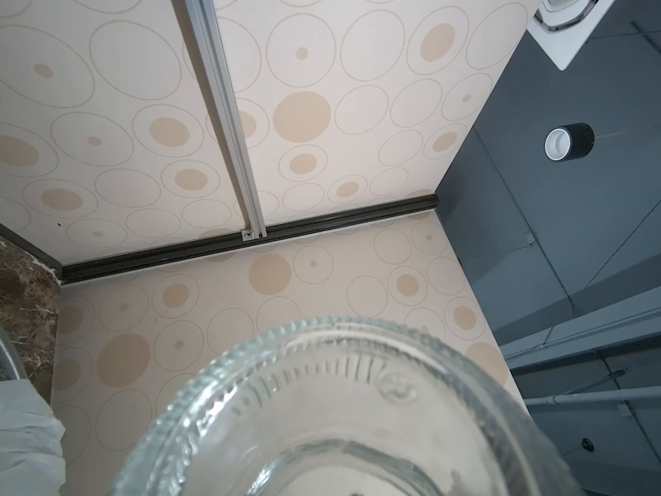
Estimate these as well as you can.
[request] camera to the spot at pixel (177, 422) distance pls
(a) 74 millimetres (b) 119 millimetres
[reply] (a)
[request] How far into the scene is the spot at pixel (171, 449), counting from the camera?
(a) 41 millimetres (b) 125 millimetres (c) 23 millimetres (d) 71 millimetres
[reply] (d)
[request] How far away from the viewer does the spot at pixel (483, 9) sit?
(a) 138 millimetres (b) 262 millimetres (c) 495 millimetres (d) 73 millimetres
[reply] (c)
[request] What is the true 3D distance from the spot at pixel (483, 9) to the spot at pixel (330, 168)?
(a) 180 millimetres (b) 377 millimetres (c) 85 millimetres
[reply] (b)
[request] Is the spot at pixel (69, 236) at less than 400 millimetres from the camera?
(a) Yes (b) No
[reply] (b)
[request] Guess how far the spot at pixel (330, 168) is from the lens.
(a) 454 millimetres (b) 716 millimetres
[reply] (b)
[request] Estimate the camera's range to the spot at pixel (237, 190).
(a) 342 millimetres (b) 700 millimetres
[reply] (b)
